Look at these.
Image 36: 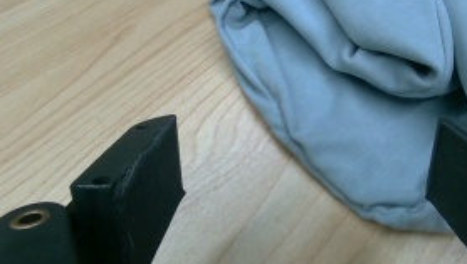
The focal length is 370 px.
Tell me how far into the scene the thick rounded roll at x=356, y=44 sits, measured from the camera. approximately 136 mm
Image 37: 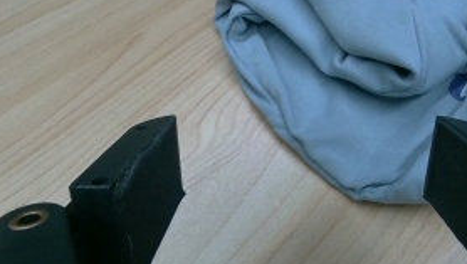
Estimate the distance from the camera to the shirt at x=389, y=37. approximately 144 mm
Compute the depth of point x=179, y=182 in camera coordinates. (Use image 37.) approximately 105 mm
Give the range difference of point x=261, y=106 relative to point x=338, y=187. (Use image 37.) approximately 23 mm
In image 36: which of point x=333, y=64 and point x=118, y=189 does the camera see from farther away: point x=333, y=64
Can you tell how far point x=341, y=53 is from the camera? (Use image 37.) approximately 160 mm
